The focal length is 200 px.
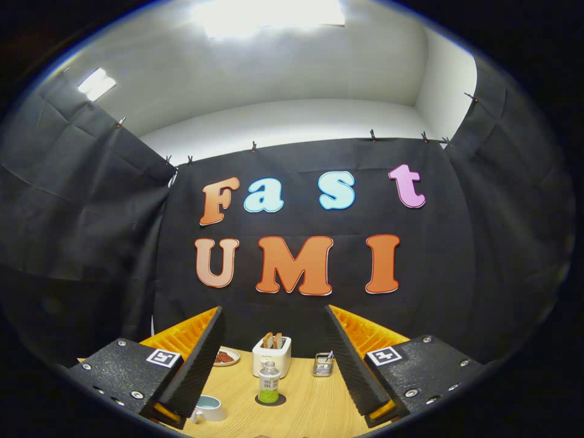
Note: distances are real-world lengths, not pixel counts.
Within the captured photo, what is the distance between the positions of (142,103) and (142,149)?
1.969 m

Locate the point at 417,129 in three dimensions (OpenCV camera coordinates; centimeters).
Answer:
(142.9, -114.9, 168.8)

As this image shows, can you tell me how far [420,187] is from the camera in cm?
87.8

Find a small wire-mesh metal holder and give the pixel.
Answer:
(323, 364)

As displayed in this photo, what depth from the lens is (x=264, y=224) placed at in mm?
998

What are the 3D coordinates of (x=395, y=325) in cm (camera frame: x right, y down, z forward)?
(45.8, 50.8, 65.2)

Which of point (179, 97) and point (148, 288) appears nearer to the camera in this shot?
point (148, 288)

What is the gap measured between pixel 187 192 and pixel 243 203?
532mm

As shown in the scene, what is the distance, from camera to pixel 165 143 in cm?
232.8

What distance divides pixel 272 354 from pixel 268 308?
0.311m

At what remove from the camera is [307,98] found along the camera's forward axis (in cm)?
215.9

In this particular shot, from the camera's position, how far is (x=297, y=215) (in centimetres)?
97.4

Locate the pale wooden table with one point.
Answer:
[307, 407]

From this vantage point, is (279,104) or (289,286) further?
(279,104)

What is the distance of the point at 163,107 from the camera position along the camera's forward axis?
6.734 feet

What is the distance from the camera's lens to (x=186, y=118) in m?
2.382

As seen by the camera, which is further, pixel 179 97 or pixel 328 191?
pixel 179 97

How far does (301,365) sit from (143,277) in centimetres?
104.1

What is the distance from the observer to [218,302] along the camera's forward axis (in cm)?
88.3
